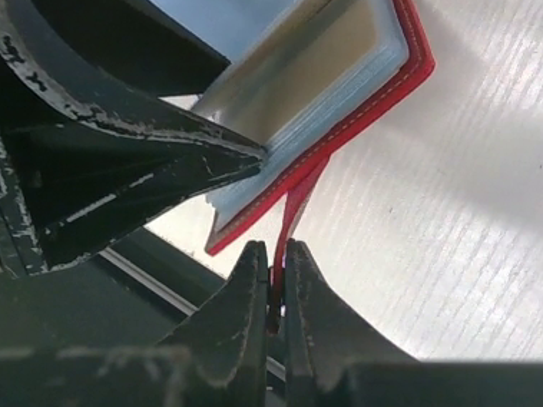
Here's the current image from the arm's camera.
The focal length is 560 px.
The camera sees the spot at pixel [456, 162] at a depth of 21.0 cm.
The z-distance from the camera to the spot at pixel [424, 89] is 21.1 cm.
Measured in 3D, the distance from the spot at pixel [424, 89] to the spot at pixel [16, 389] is 20.0 cm.
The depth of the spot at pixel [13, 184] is 13.2 cm.
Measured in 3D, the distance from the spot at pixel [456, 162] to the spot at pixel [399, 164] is 2.2 cm.
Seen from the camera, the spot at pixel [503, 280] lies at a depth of 21.1 cm.
